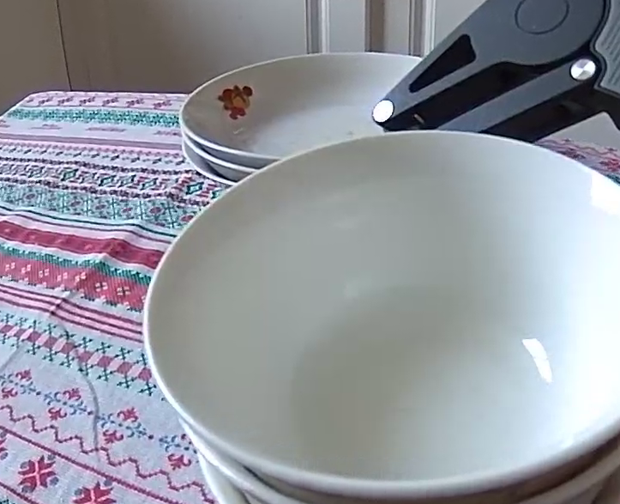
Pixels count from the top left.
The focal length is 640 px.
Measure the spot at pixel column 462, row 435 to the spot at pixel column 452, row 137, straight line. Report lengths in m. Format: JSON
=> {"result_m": 0.076}
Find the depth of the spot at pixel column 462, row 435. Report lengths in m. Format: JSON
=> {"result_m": 0.136}
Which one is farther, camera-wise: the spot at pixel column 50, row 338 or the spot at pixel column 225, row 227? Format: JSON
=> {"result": "spot at pixel column 50, row 338"}
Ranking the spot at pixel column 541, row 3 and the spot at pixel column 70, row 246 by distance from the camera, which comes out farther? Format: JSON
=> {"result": "spot at pixel column 70, row 246"}
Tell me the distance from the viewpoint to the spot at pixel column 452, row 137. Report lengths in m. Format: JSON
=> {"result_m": 0.162}
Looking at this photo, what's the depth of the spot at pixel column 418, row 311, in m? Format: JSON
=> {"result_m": 0.162}
